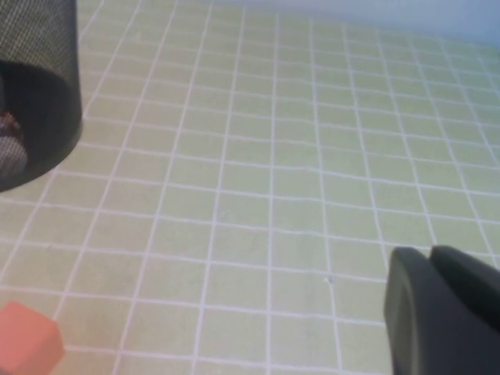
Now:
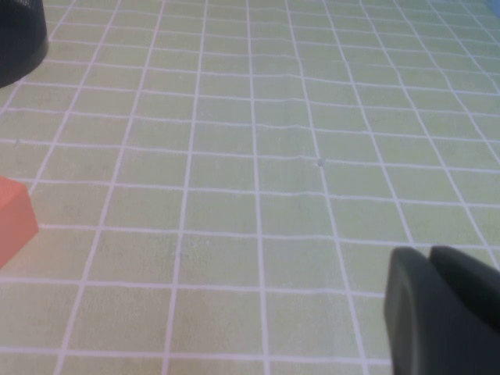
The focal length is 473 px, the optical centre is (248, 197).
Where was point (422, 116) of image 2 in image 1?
hidden
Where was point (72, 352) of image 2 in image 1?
out of view
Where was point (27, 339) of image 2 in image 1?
out of view
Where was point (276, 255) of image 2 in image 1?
out of view
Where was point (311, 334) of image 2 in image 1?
out of view
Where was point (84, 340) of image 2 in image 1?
out of view
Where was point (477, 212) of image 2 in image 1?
out of view
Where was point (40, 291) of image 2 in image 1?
out of view
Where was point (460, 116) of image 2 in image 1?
hidden
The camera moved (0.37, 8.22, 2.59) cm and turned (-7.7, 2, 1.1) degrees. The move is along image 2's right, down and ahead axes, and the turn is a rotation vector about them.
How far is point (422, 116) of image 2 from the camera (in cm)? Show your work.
In image 1: hidden, so can't triangulate
Depth ≈ 40.5 cm
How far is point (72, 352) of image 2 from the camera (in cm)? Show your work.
In image 1: out of view, so can't triangulate
Depth ≈ 21.7 cm
